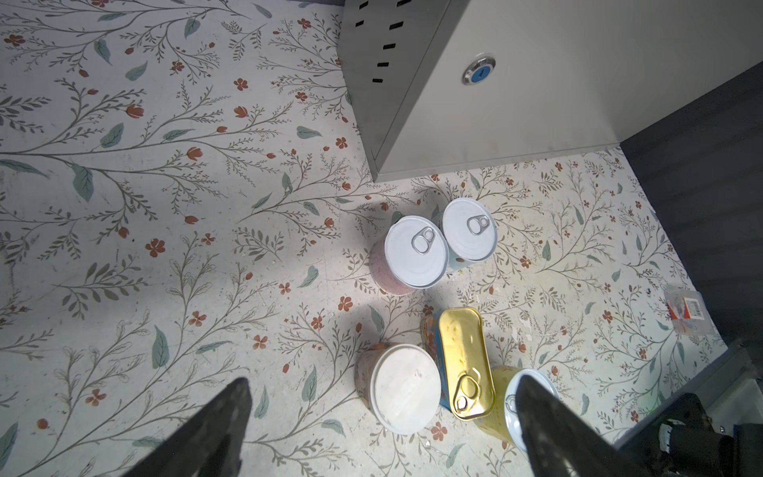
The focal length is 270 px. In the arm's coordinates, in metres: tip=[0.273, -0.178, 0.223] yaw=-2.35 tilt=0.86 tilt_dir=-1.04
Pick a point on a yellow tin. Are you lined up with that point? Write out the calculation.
Yellow tin: at (454, 338)
Spot straight below the gripper: (321, 361)
Gap right in the picture ≈ 0.132 m
Gap up in the picture ≈ 0.020 m
Picture right, in the arm's axes = (cos(yaw), sin(yaw)) = (cos(-2.35), sin(-2.35)) = (-0.703, -0.711)
Picture up, in the arm's axes = (-sin(yaw), cos(yaw)) = (0.711, -0.703)
Move = gap right * picture right + gap up * picture up = 0.132 * (-0.703, -0.711) + 0.020 * (0.711, -0.703) = (-0.079, -0.108) m
New position = tip + move = (0.273, -0.178) + (-0.079, -0.108) = (0.194, -0.286) m
Length of the move = sqrt((-0.079)^2 + (-0.108)^2) = 0.134 m
Lined up (within 0.02 m)? 0.134 >= 0.02, so no
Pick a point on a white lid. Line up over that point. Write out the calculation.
White lid: at (403, 396)
Spot straight below the gripper: (321, 361)
Gap right in the picture ≈ 0.063 m
Gap up in the picture ≈ -0.023 m
Picture right, in the arm's axes = (cos(yaw), sin(yaw)) = (cos(-2.35), sin(-2.35)) = (-0.703, -0.711)
Picture up, in the arm's axes = (-sin(yaw), cos(yaw)) = (0.711, -0.703)
Move = gap right * picture right + gap up * picture up = 0.063 * (-0.703, -0.711) + (-0.023) * (0.711, -0.703) = (-0.061, -0.029) m
New position = tip + move = (0.273, -0.178) + (-0.061, -0.029) = (0.212, -0.207) m
Length of the move = sqrt((-0.061)^2 + (-0.029)^2) = 0.068 m
Lined up to begin with (within 0.02 m)? 0.068 >= 0.02, so no
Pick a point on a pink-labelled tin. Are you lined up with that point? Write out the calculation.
Pink-labelled tin: at (409, 255)
Spot straight below the gripper: (321, 361)
Gap right in the picture ≈ 0.078 m
Gap up in the picture ≈ 0.097 m
Picture right, in the arm's axes = (cos(yaw), sin(yaw)) = (cos(-2.35), sin(-2.35)) = (-0.703, -0.711)
Picture up, in the arm's axes = (-sin(yaw), cos(yaw)) = (0.711, -0.703)
Move = gap right * picture right + gap up * picture up = 0.078 * (-0.703, -0.711) + 0.097 * (0.711, -0.703) = (0.014, -0.124) m
New position = tip + move = (0.273, -0.178) + (0.014, -0.124) = (0.287, -0.302) m
Length of the move = sqrt(0.014^2 + (-0.124)^2) = 0.125 m
Lined up (within 0.02 m)? 0.125 >= 0.02, so no
